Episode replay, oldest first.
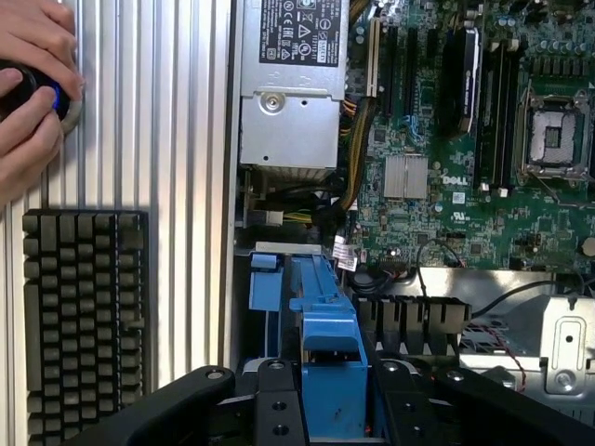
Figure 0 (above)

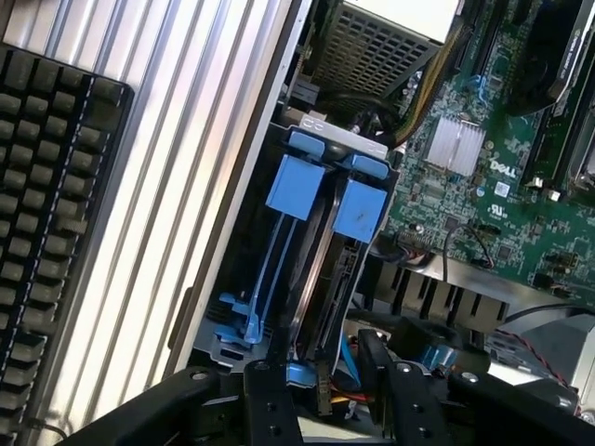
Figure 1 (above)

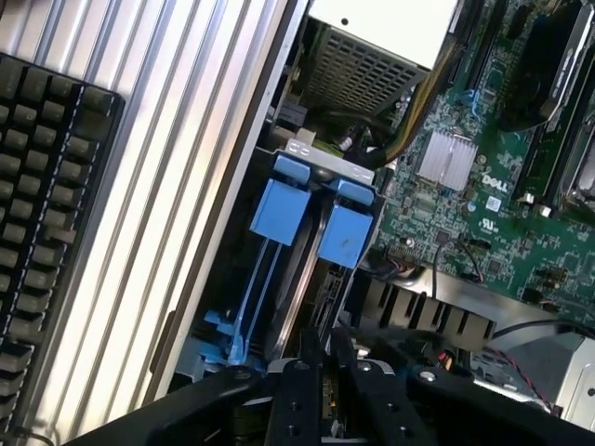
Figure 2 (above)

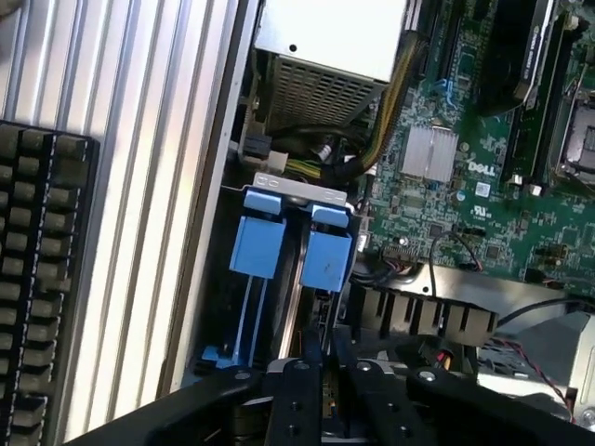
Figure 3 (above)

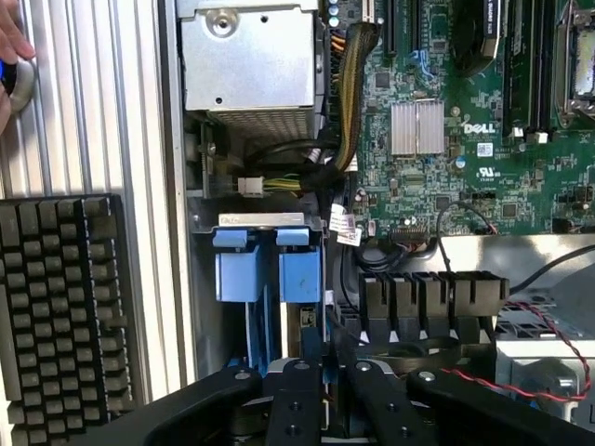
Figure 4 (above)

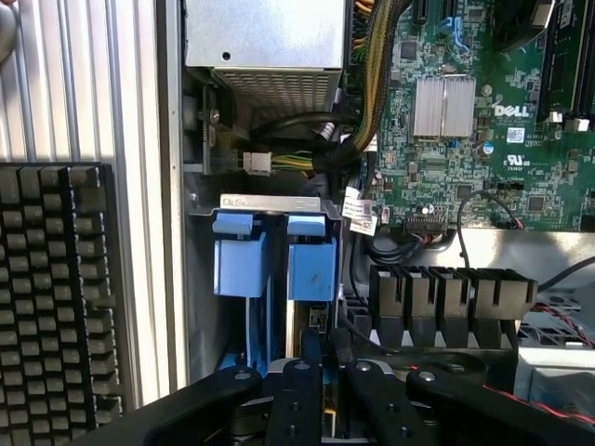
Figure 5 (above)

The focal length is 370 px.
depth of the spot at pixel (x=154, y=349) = 354 mm
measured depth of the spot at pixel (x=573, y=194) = 291 mm
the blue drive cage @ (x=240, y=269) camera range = 167 mm
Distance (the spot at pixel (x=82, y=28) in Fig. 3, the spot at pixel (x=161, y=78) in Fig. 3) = 75 mm
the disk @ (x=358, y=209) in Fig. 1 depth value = 177 mm
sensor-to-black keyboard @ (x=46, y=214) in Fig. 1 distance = 279 mm
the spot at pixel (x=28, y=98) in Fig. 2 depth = 270 mm
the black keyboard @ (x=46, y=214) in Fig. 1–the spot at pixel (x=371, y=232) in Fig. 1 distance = 250 mm
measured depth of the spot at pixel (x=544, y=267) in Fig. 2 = 343 mm
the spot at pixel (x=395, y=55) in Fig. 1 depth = 190 mm
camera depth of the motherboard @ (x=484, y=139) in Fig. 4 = 315 mm
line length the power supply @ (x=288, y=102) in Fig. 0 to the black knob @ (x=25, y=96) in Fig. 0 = 284 mm
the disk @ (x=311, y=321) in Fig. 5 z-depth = 177 mm
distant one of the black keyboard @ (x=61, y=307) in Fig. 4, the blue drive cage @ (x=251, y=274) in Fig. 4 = the black keyboard
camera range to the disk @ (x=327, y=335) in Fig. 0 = 121 mm
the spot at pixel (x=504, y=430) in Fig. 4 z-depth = 79 mm
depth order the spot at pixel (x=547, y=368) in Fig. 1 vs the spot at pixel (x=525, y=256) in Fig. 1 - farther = the spot at pixel (x=525, y=256) in Fig. 1
